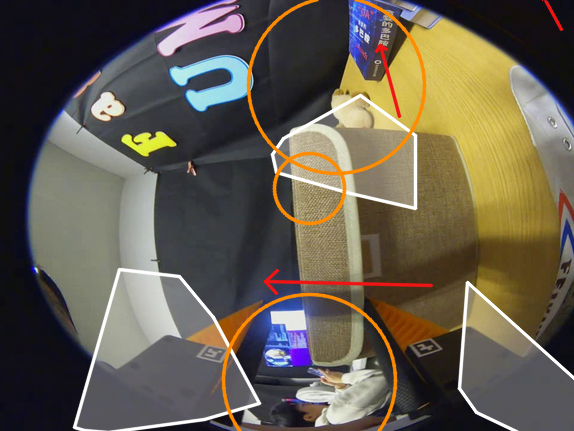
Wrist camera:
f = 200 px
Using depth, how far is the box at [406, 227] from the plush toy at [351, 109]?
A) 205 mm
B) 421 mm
B
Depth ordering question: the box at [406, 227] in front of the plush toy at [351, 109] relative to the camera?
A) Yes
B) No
A
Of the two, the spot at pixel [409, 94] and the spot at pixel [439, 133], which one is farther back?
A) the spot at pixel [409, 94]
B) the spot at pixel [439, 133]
A
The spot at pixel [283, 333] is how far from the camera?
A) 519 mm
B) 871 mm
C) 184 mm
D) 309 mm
B
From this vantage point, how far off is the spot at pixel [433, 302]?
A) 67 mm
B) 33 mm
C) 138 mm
C
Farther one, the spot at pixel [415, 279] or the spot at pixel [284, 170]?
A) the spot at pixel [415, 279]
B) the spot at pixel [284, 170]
B
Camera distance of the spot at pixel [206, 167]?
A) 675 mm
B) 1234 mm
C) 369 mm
B
